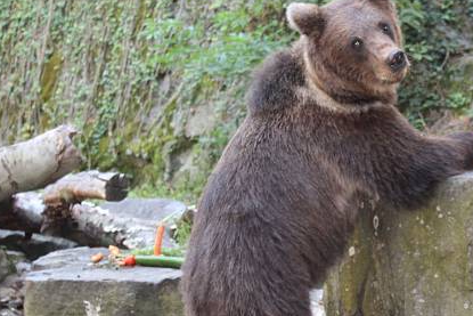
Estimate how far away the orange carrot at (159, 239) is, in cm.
663.3
